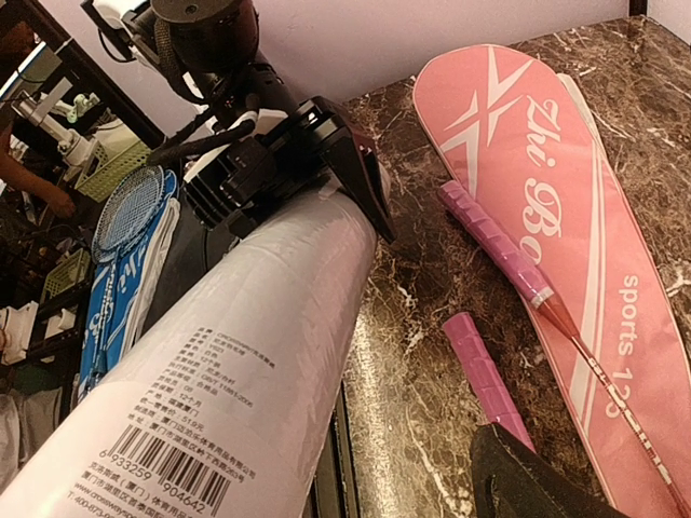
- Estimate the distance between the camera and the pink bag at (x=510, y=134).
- Approximately 41.3 centimetres.
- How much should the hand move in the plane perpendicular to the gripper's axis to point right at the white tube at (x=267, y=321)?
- Shift it 2.0 centimetres left and 2.6 centimetres up.
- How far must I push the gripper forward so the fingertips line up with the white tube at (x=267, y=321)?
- About 2.5 centimetres.
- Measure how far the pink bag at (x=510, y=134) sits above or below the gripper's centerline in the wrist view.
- Shift 5.2 centimetres up to line up.
